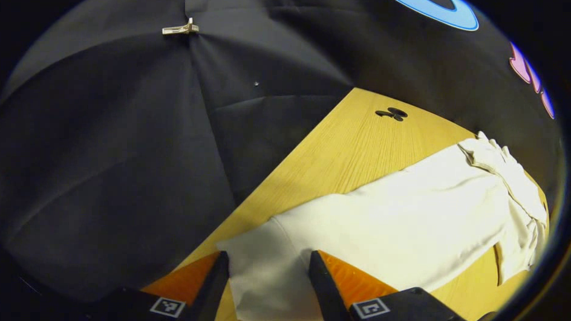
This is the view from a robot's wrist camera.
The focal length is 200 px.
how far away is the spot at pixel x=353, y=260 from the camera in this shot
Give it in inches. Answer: ~5.7 inches
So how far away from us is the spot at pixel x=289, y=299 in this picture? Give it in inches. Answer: ~4.5 inches
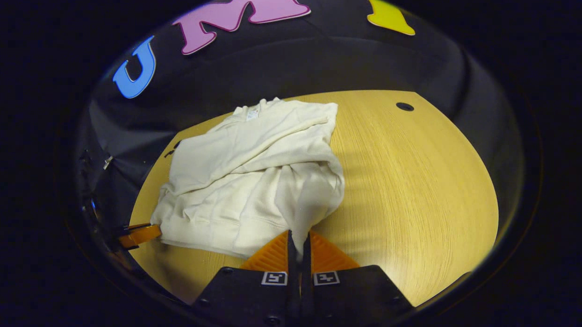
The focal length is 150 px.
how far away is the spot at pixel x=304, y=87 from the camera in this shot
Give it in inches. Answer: ~17.9 inches
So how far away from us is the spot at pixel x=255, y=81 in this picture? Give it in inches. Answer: ~16.8 inches
